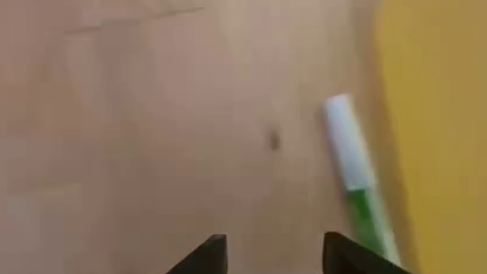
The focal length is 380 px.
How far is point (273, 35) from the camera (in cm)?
12.3
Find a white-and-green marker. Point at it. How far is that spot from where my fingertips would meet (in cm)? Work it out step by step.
Where the fingertips would meet: at (271, 247), depth ~ 10.9 cm
White-and-green marker: at (357, 181), depth ~ 12.8 cm
Ahead = object depth - fingertip depth = 12.8 - 10.9 = 1.9 cm
Right of the fingertips ~ 3.1 cm
Down from the fingertips ~ -1.9 cm
Total distance = sqrt(ahead**2 + right**2 + down**2) = sqrt(1.9**2 + 3.1**2 + (-1.9)**2) = 4.1 cm
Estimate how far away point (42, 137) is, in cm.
11.7
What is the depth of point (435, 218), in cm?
13.2
